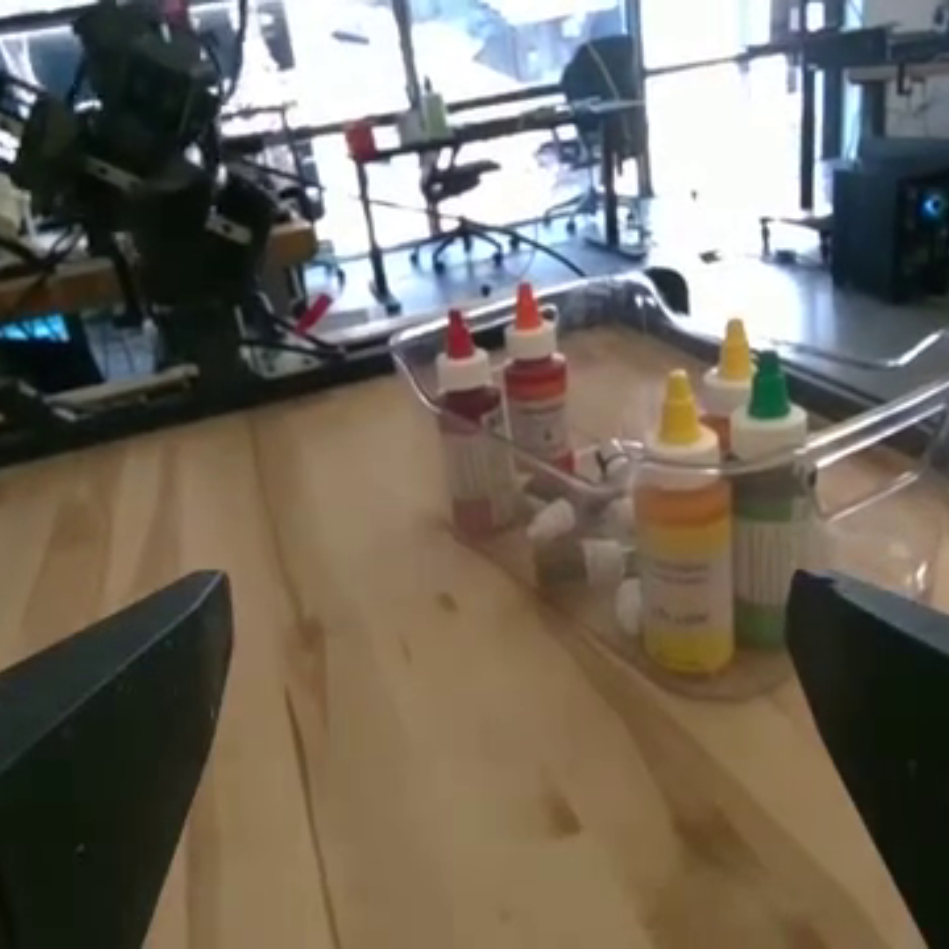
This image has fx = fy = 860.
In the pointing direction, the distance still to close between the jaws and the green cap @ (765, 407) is 21.7 centimetres.
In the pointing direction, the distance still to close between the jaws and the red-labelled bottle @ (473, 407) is 34.1 centimetres.
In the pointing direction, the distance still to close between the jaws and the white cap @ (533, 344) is 36.8 centimetres.
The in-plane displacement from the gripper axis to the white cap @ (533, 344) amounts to 3.5 centimetres to the right and 4.3 centimetres down.
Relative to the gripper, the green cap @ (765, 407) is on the right.
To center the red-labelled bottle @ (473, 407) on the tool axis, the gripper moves 0.1 centimetres to the right and 7.1 centimetres down.
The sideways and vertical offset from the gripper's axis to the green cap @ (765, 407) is 10.9 centimetres to the right and 3.5 centimetres down.
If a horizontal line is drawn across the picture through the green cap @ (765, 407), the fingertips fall below it.
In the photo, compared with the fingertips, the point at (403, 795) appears lower.
